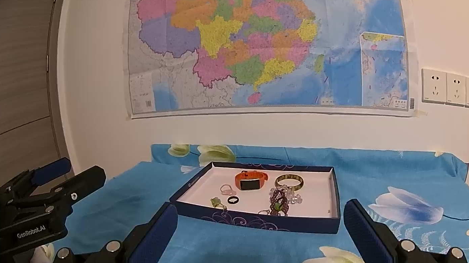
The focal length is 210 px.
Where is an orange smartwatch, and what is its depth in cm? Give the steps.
Position in the image: (253, 180)
Edges: (235, 180), (265, 180)
Apparent span = 265 - 235 = 30 px
Actual span ~ 6.6 cm
Depth = focal length * actual span / apparent span = 210 * 6.6 / 30 = 46.2 cm
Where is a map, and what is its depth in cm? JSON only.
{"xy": [281, 14], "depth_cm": 43.8}
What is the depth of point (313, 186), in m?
0.423
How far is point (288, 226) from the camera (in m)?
0.295
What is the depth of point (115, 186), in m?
0.443
